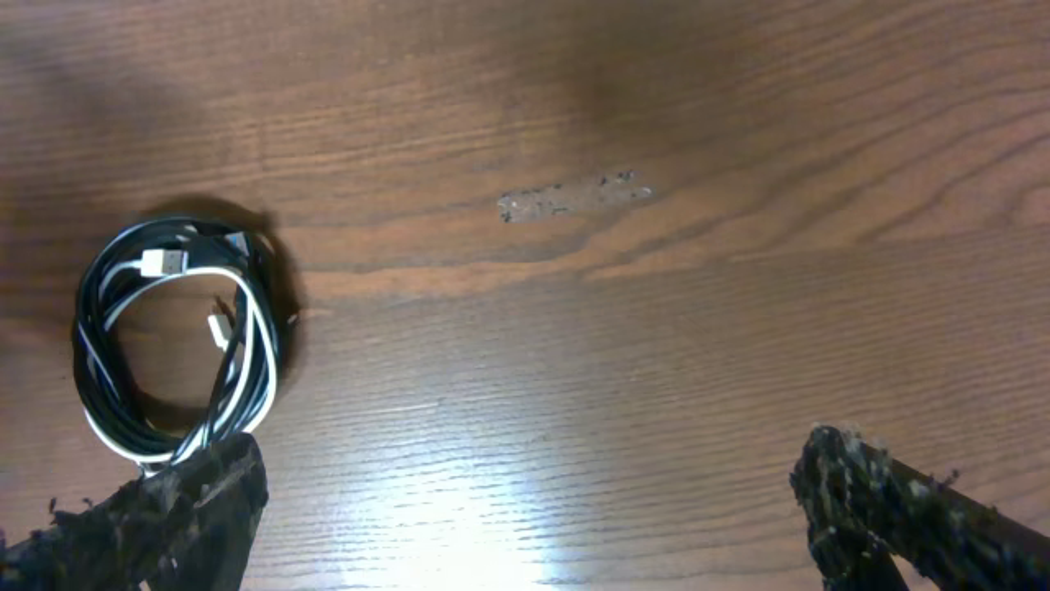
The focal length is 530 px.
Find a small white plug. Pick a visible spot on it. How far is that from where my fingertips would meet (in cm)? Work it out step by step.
Where the fingertips would meet: pixel (518, 489), depth ≈ 9.5 cm
Small white plug: pixel (161, 261), depth ≈ 27.6 cm
Forward = object depth − fingertip depth = 27.6 − 9.5 = 18.1 cm
Right of the fingertips ≈ -18.7 cm
Down from the fingertips ≈ -5.1 cm
Total distance = √(forward² + right² + down²) = √(18.1² + (-18.7)² + (-5.1)²) = 26.5 cm
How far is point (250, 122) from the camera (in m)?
0.296
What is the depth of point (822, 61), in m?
0.279
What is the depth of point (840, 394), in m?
0.279
